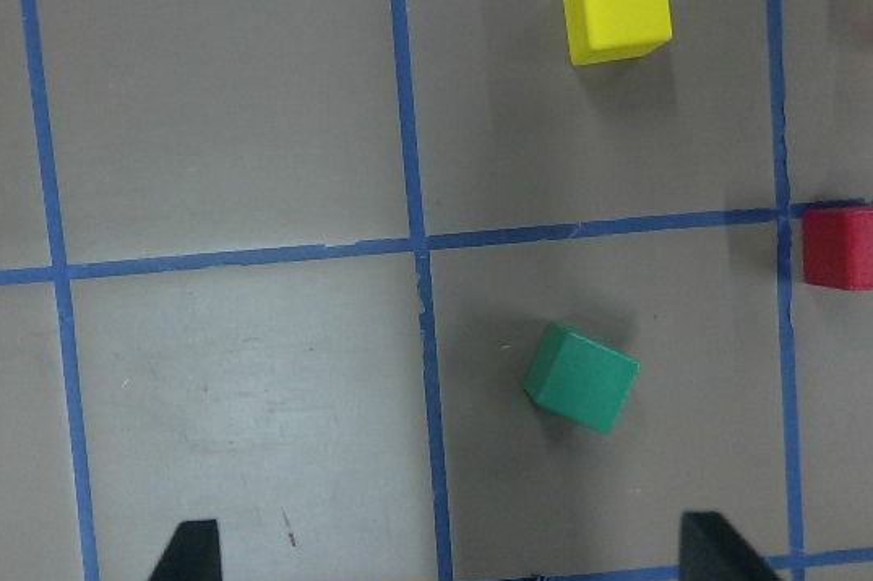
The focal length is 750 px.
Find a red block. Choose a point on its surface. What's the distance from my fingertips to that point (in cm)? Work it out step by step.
Where the fingertips would meet: at (444, 532), depth ≈ 16.0 cm
Red block: at (852, 244), depth ≈ 44.9 cm
Ahead = object depth − fingertip depth = 44.9 − 16.0 = 28.9 cm
Right of the fingertips ≈ 26.7 cm
Down from the fingertips ≈ -6.9 cm
Total distance = √(ahead² + right² + down²) = √(28.9² + 26.7² + (-6.9)²) = 39.9 cm
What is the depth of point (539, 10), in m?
0.488
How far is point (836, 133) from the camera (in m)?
0.494
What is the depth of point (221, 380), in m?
0.502
